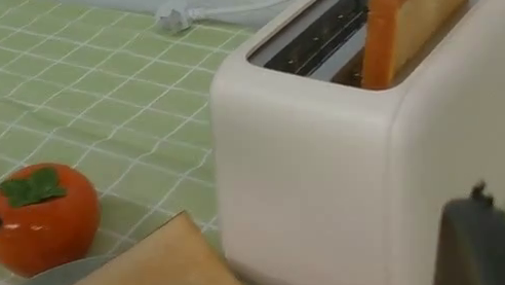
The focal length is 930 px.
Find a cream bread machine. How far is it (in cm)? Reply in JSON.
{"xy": [335, 169], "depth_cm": 49.8}
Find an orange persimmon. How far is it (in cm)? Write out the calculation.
Position in the image: (44, 214)
Edges: (22, 167), (59, 265)
Span in the image = √((59 - 22)² + (265 - 167)²) = 105 px
True span ≈ 7.7 cm
Depth = focal length × true span / span in the image = 930 × 7.7 / 105 = 68.2 cm
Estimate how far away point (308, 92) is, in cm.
51.0
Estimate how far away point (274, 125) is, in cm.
51.2
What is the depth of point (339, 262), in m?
0.523
